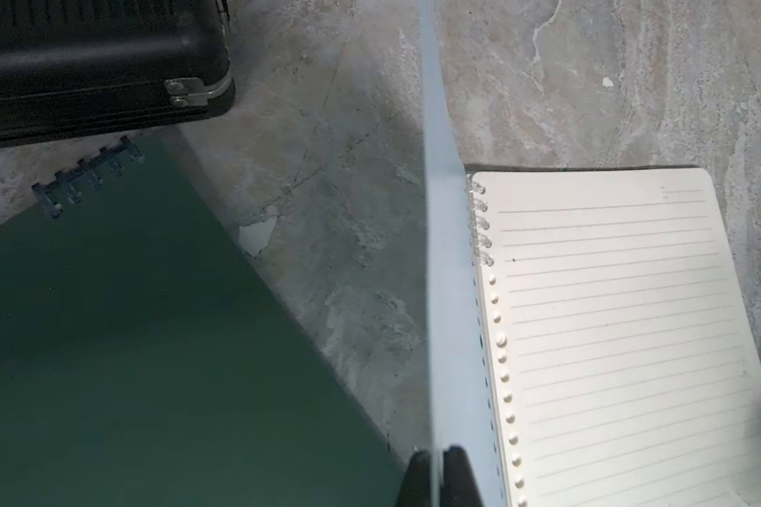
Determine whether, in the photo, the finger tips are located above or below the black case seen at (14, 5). below
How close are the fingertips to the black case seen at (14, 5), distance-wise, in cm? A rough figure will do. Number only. 21
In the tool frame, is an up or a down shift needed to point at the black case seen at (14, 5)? up
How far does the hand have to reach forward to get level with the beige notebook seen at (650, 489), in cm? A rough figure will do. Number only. 9
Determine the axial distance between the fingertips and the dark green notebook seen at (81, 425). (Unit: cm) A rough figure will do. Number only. 6
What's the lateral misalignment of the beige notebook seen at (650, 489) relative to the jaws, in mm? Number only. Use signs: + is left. -115
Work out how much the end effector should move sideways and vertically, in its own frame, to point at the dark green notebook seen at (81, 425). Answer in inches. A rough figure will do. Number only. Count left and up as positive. [+6, -3]
